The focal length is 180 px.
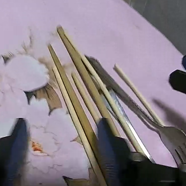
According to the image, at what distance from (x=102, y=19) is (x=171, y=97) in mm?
163

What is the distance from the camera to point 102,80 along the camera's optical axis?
0.622 ft

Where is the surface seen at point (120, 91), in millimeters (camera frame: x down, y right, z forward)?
(-1, 29, 187)

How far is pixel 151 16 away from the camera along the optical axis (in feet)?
3.015

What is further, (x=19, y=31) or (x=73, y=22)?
(x=73, y=22)

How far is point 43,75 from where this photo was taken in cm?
17.5

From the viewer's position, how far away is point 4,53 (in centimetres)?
17.7

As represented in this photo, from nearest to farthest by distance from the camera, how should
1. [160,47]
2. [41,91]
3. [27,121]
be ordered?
[27,121] → [41,91] → [160,47]

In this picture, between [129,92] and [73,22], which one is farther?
[73,22]

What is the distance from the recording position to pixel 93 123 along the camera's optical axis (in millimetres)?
159

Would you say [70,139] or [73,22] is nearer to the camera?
[70,139]

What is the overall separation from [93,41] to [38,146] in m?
0.155

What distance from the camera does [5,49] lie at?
0.180 m

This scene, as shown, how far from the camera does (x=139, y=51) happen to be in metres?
0.239

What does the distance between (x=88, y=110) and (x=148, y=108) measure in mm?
65

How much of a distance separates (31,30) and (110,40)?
0.108 meters

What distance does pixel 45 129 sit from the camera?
141 millimetres

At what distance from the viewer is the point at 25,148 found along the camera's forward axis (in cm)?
11.3

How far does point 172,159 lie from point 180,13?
0.823 m

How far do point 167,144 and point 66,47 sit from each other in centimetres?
15.8

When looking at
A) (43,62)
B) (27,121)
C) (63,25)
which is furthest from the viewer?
(63,25)

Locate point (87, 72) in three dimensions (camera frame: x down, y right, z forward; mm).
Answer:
(-22, -6, 192)

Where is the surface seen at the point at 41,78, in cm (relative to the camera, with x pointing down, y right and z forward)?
(-1.5, -5.1, 17.2)
